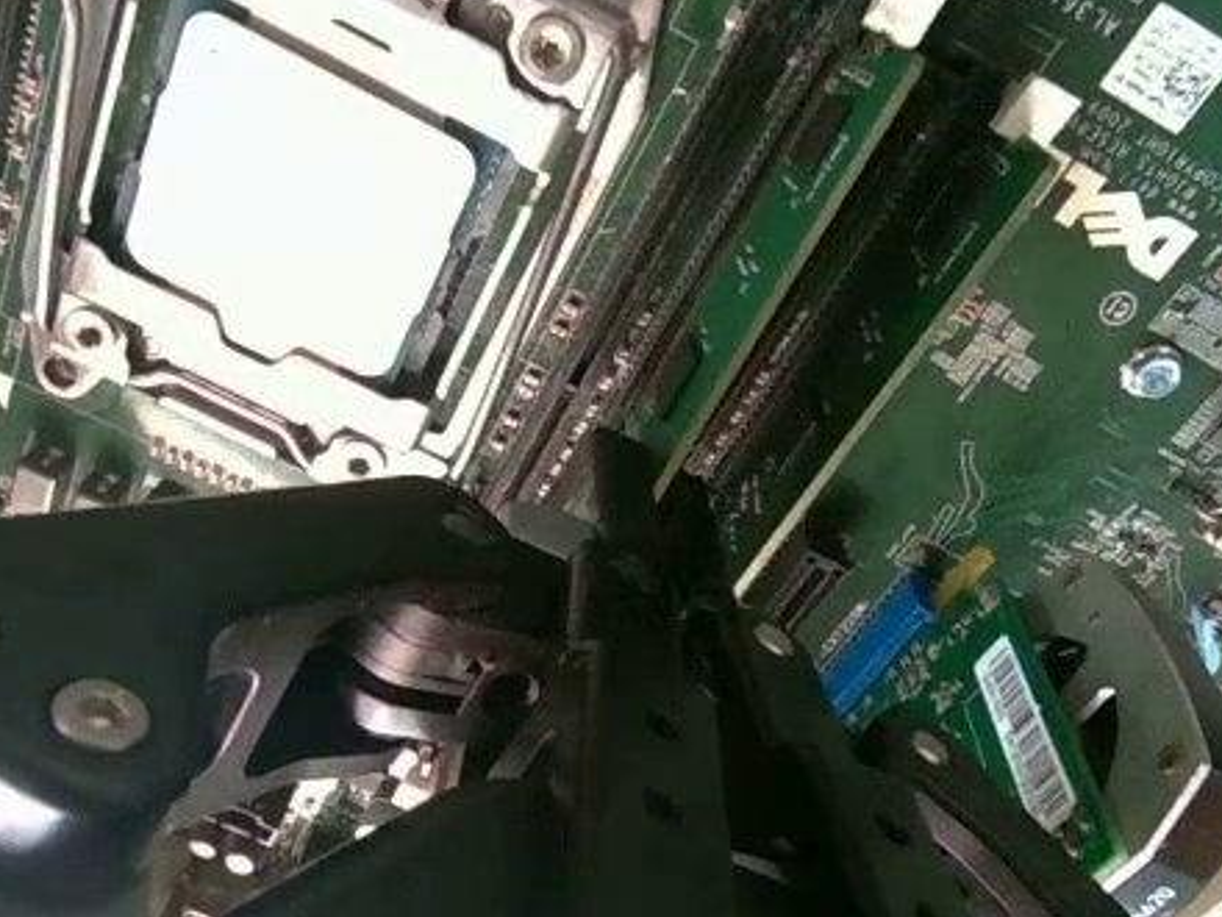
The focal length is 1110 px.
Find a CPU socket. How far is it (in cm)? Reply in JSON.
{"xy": [340, 159], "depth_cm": 15.1}
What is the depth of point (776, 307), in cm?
14.8
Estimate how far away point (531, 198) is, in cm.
15.4
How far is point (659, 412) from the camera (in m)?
0.17
